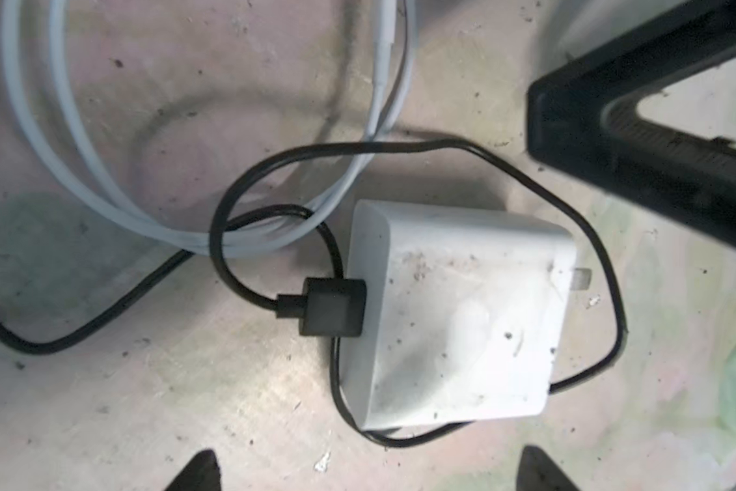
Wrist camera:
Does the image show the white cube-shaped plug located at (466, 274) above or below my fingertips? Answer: Above
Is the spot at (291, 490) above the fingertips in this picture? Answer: No
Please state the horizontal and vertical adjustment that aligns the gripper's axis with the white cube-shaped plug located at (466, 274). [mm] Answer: Right by 24 millimetres / up by 25 millimetres
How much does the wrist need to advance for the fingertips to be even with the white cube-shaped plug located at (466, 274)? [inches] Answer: Approximately 1.1 inches
